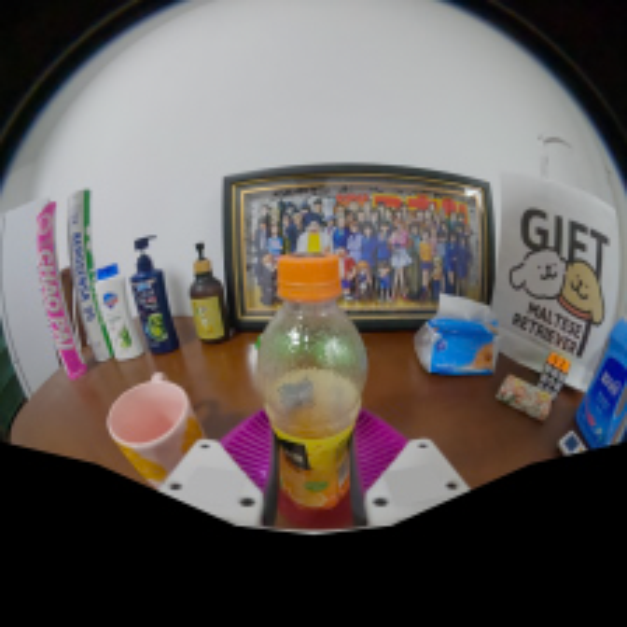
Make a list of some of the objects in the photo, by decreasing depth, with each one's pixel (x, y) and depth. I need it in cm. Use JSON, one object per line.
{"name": "framed group photo", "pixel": [401, 239], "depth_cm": 47.6}
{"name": "brown pump bottle", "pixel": [205, 292], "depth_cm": 44.1}
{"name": "blue bottle", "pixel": [149, 292], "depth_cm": 39.5}
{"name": "white bottle", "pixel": [110, 286], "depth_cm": 35.6}
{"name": "blue tissue pack", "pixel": [446, 345], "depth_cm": 34.4}
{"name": "pink mug", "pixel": [155, 424], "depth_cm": 20.4}

